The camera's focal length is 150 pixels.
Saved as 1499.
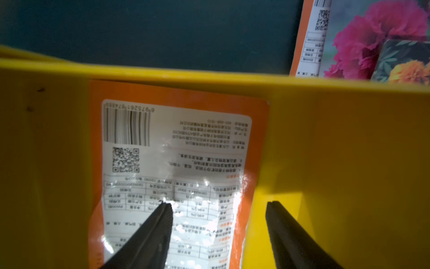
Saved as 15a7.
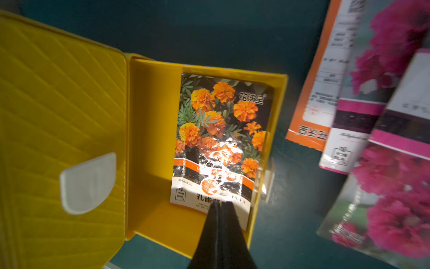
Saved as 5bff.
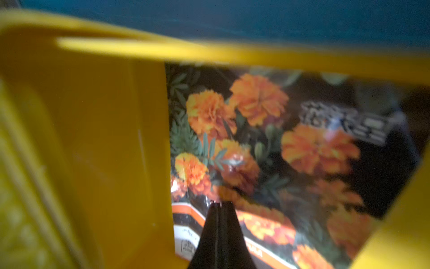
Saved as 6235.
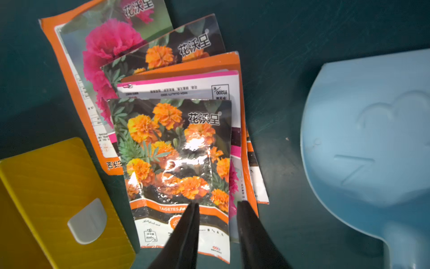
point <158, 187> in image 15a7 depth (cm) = 23.5
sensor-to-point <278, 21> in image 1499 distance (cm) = 15.0
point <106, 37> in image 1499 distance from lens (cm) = 17.4
